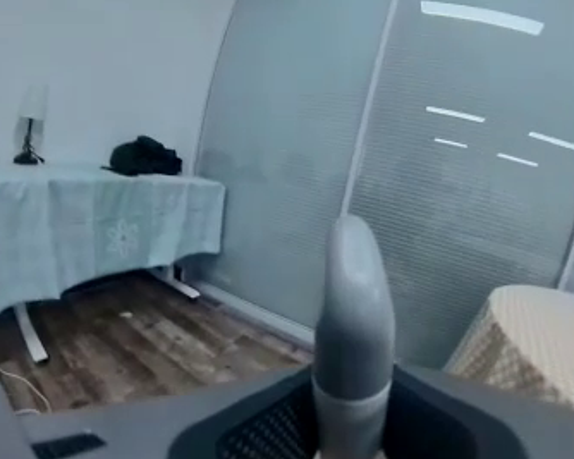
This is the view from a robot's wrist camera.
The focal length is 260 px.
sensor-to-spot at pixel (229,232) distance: 1641mm
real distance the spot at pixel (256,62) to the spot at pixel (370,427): 1731mm
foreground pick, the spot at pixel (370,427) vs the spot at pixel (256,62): The spot at pixel (370,427)
